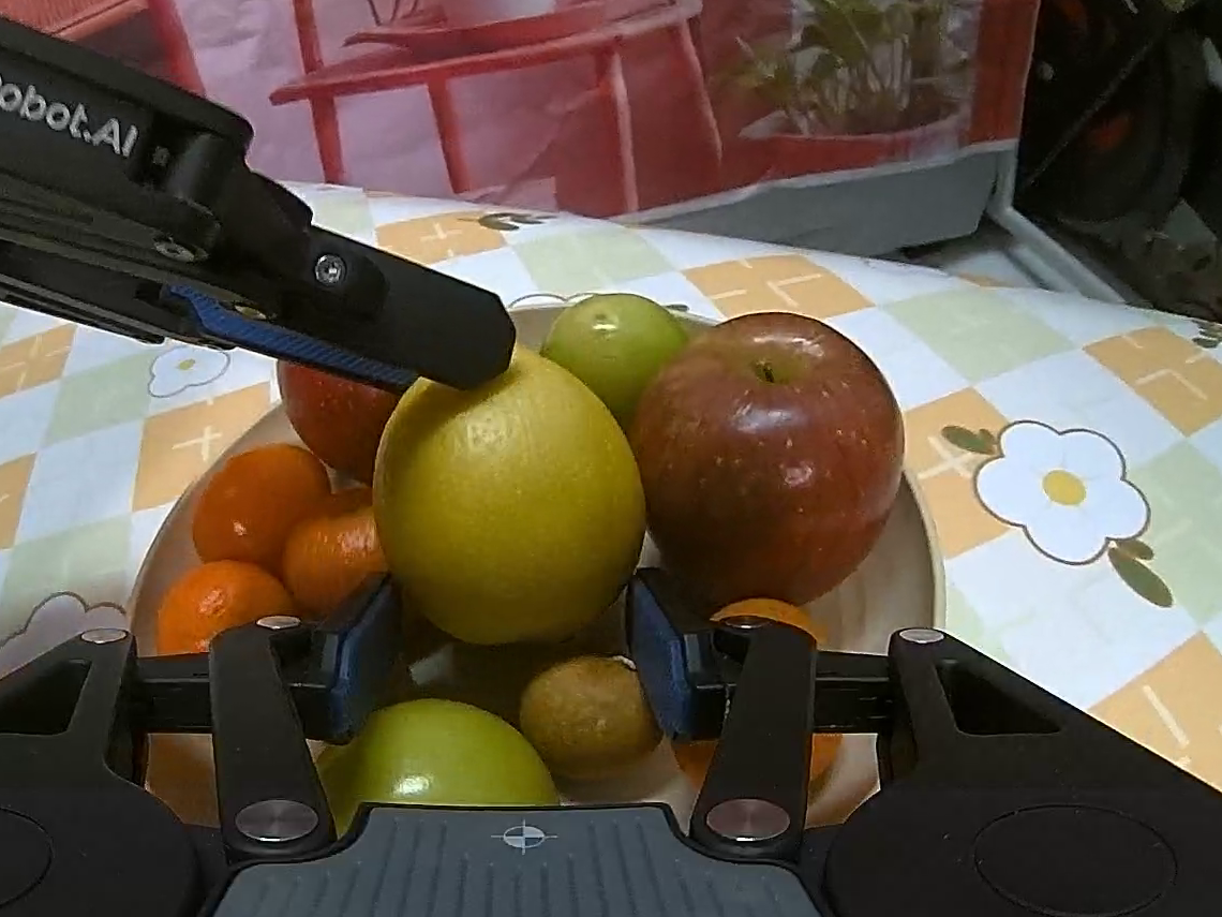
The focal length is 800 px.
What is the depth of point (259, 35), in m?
0.708
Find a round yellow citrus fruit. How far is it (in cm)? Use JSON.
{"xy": [506, 488], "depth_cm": 12.5}
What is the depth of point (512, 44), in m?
0.768
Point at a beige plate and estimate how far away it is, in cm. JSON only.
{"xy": [893, 589], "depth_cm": 15.7}
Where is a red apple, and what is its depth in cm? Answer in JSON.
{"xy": [768, 440], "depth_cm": 15.0}
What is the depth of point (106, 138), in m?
0.083
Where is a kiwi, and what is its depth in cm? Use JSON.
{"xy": [590, 725], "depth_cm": 14.1}
